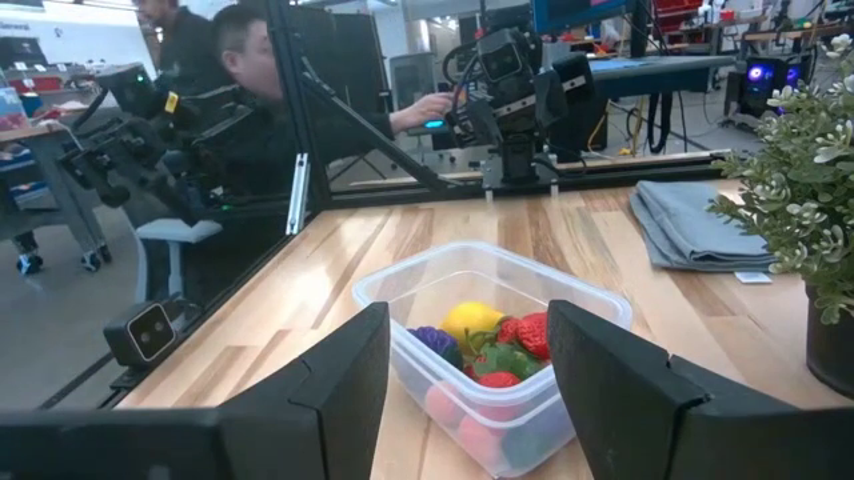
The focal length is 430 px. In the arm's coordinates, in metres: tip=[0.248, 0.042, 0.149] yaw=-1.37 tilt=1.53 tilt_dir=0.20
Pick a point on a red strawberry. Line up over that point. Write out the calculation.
Red strawberry: pixel (531, 326)
Where the gripper would land: below the image
Offset right in the image ≈ 0.052 m
Offset up in the image ≈ 0.163 m
Image right, in the arm's axes = (cos(yaw), sin(yaw)) = (cos(-1.37), sin(-1.37)) = (0.199, -0.980)
Image up, in the arm's axes = (-sin(yaw), cos(yaw)) = (0.980, 0.199)
Move = offset right × image right + offset up × image up = 0.052 × (0.199, -0.980) + 0.163 × (0.980, 0.199) = (0.170, -0.019) m
Target = tip + move = (0.248, 0.042) + (0.170, -0.019) = (0.418, 0.023) m
Distance to move = √(0.170² + (-0.019)²) = 0.171 m
Lined up to begin with (within 0.02 m)? 0.171 ≥ 0.02, so no
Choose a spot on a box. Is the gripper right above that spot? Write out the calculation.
Box: pixel (461, 272)
Where the gripper would land: below the image
Offset right in the image ≈ 0.009 m
Offset up in the image ≈ 0.243 m
Image right, in the arm's axes = (cos(yaw), sin(yaw)) = (cos(-1.37), sin(-1.37)) = (0.199, -0.980)
Image up, in the arm's axes = (-sin(yaw), cos(yaw)) = (0.980, 0.199)
Move = offset right × image right + offset up × image up = 0.009 × (0.199, -0.980) + 0.243 × (0.980, 0.199) = (0.240, 0.040) m
Target = tip + move = (0.248, 0.042) + (0.240, 0.040) = (0.488, 0.082) m
Distance to move = √(0.240² + 0.040²) = 0.243 m
Lined up (within 0.02 m)? 0.243 ≥ 0.02, so no
